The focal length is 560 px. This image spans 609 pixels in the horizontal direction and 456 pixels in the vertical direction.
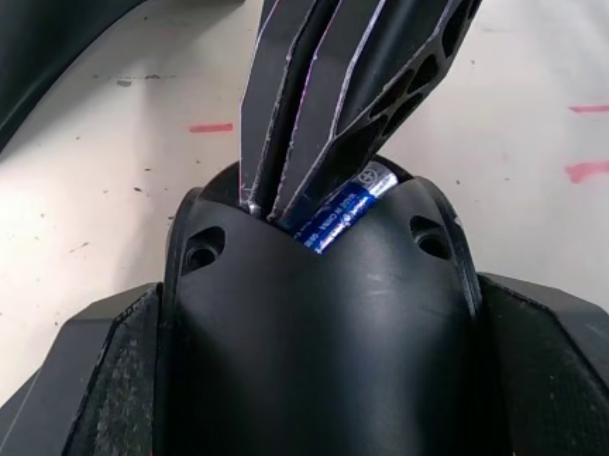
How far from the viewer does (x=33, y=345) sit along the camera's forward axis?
11.2 centimetres

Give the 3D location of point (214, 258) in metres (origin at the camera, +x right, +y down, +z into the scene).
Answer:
(-0.015, 0.005, 0.094)

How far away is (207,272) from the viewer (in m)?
0.090

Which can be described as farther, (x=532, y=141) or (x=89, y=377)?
(x=532, y=141)

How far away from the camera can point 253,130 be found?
0.091 meters

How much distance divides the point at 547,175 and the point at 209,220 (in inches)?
3.75

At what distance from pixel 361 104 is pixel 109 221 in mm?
70

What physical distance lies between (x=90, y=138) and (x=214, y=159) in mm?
34

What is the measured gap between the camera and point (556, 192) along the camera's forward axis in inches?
5.66

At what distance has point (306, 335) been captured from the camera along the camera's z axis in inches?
3.30

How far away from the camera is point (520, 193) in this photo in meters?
0.143

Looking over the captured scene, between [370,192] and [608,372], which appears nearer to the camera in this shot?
[608,372]

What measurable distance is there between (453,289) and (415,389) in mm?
19

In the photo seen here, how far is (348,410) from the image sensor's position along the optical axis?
0.078 meters

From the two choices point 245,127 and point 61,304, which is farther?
point 61,304

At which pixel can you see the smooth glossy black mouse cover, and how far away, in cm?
(47,17), 13.4 cm

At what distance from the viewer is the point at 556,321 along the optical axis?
0.072 meters

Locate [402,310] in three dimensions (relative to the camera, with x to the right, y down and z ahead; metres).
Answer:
(0.015, 0.013, 0.088)
